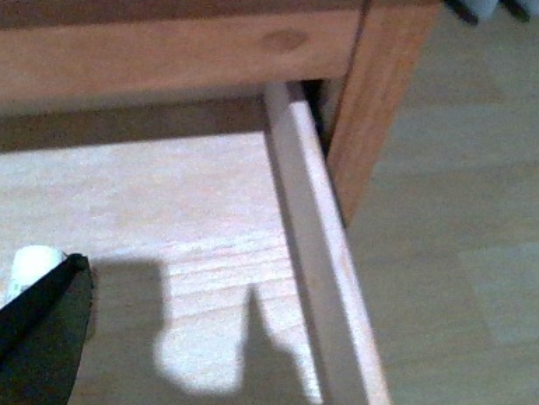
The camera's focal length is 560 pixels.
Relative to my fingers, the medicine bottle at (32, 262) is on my left.
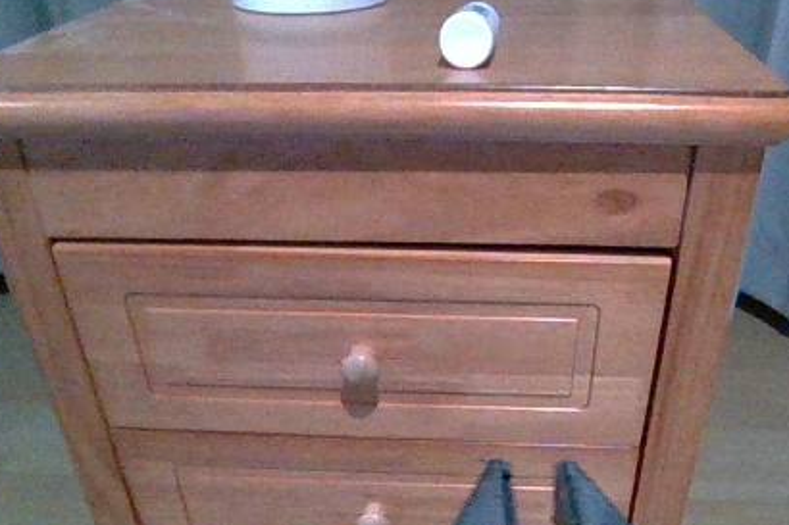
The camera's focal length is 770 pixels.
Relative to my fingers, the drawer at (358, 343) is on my left.
